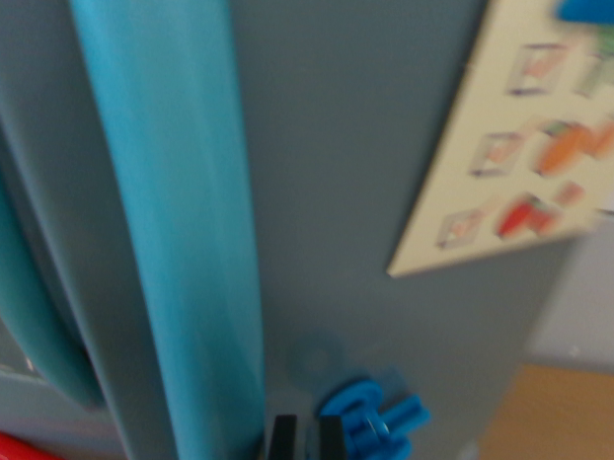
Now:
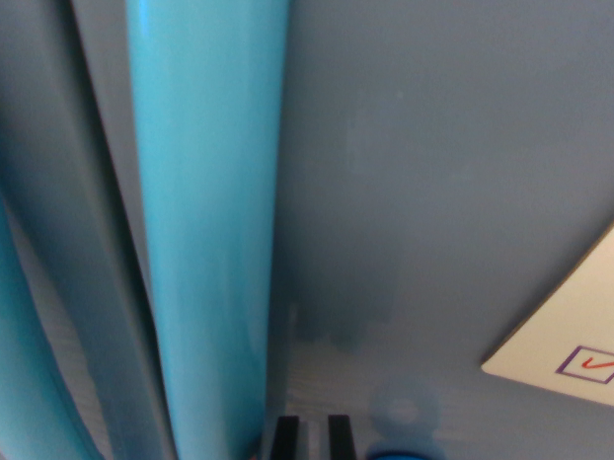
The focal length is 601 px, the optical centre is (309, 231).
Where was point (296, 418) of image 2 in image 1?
on the gripper
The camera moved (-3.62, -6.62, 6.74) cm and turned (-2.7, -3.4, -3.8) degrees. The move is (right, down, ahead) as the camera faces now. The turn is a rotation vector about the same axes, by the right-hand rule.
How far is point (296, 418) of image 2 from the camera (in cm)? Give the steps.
In image 1: it moves with the camera, so can't triangulate
Depth by eye ≈ 14.8 cm
